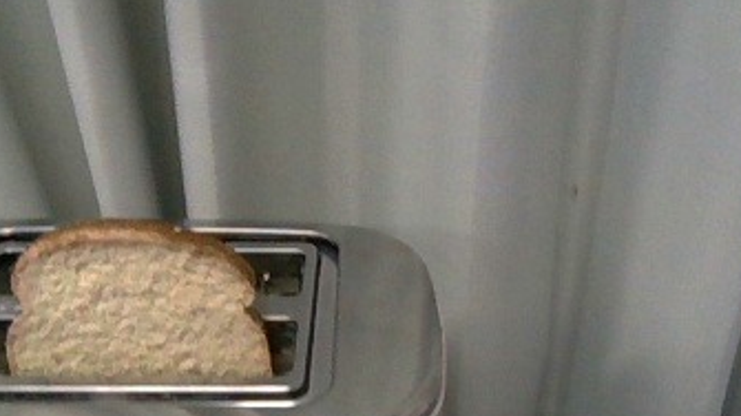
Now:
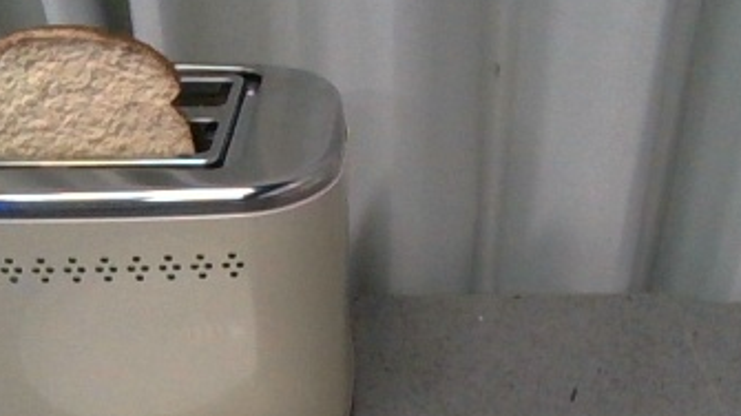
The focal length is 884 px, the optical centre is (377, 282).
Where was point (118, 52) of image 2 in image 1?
[185, 255]
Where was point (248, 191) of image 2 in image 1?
out of view
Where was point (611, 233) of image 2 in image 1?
[702, 377]
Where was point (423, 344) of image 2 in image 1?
out of view
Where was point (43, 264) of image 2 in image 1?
out of view
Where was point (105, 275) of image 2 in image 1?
out of view
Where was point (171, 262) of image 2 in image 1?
out of view
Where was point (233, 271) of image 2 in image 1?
out of view
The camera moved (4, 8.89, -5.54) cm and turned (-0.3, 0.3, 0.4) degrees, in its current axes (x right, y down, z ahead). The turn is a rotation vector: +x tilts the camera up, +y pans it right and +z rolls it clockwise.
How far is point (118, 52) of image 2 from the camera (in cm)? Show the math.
Match in image 1: (185, 255)
Lens distortion: small
Corrected for the turn = (185, 255) rotated by (0.3, -0.3, -0.4) degrees = (180, 252)
Shift in y = 252 - 52 = 200 px
Pixels from centre = 252 - 282 = -30 px
Depth = (focal length · move down - pixels from centre · move ahead) / shift = (884 · 8.89 - (-30) · (-5.54)) / 200 = (7858.76 - 166.2) / 200 = 7692.56 / 200 = 38.5 cm
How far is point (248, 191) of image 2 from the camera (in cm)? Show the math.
Match in image 1: out of view, so can't triangulate
Estimated depth ≈ 36.1 cm
